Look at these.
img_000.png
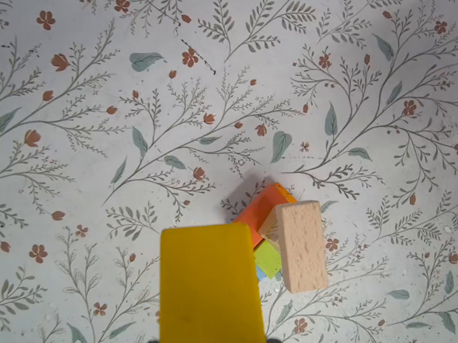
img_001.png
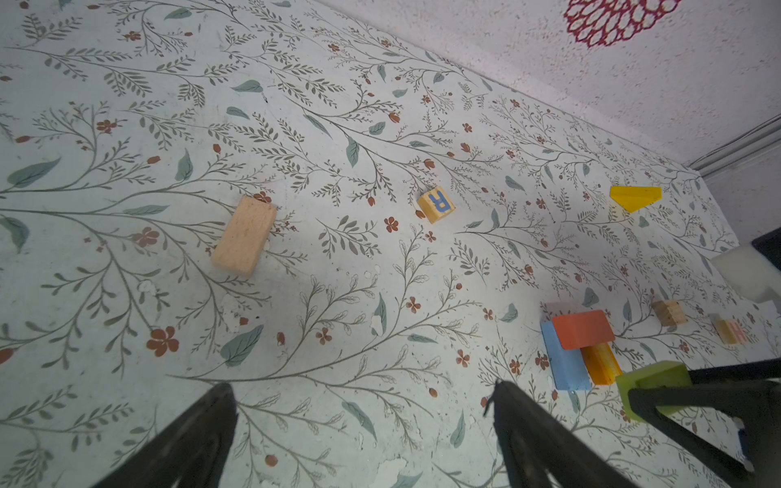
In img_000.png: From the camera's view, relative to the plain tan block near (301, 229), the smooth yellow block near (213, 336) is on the left.
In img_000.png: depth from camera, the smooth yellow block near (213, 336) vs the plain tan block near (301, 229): closer
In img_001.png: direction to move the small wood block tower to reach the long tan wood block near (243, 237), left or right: left
